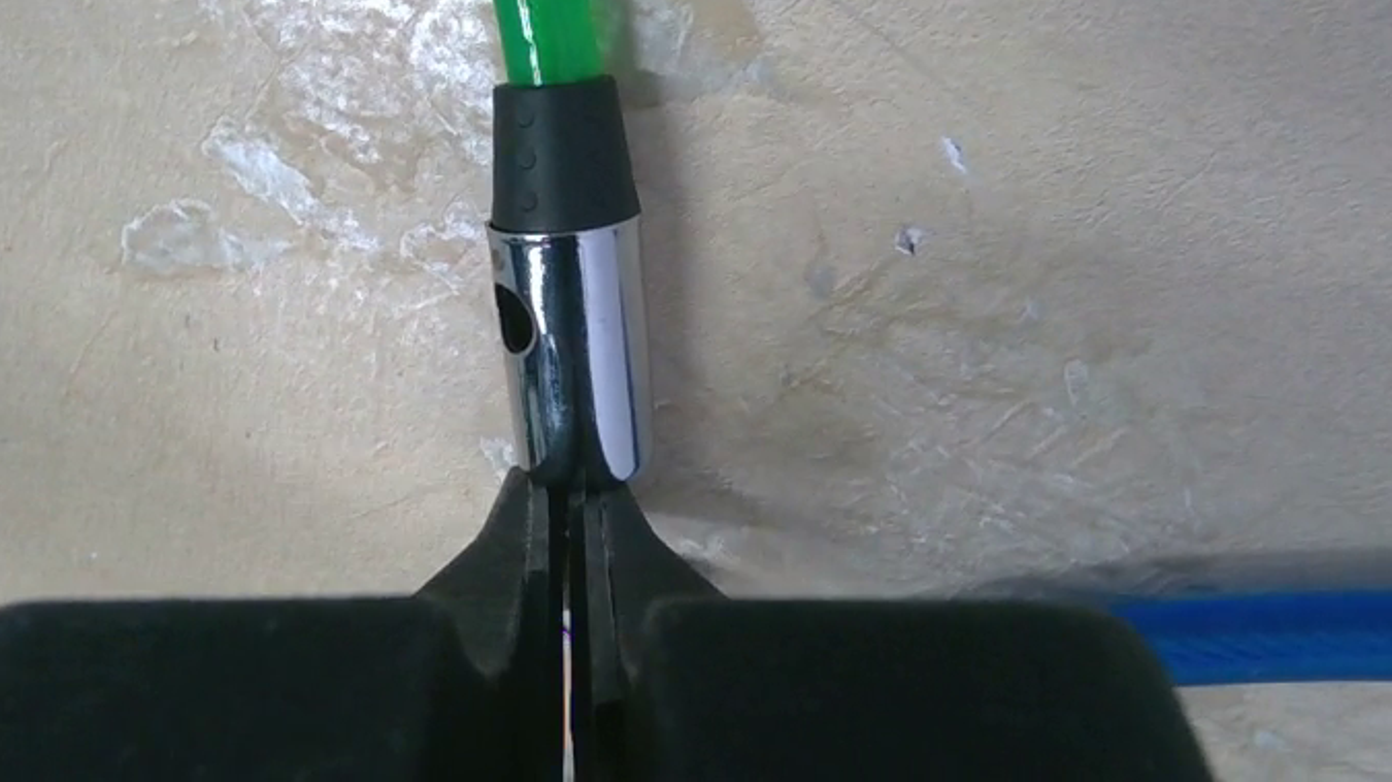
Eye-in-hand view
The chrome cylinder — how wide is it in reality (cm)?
2.0 centimeters
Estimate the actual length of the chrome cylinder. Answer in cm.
3.5 centimeters
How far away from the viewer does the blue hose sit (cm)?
12.7 centimeters
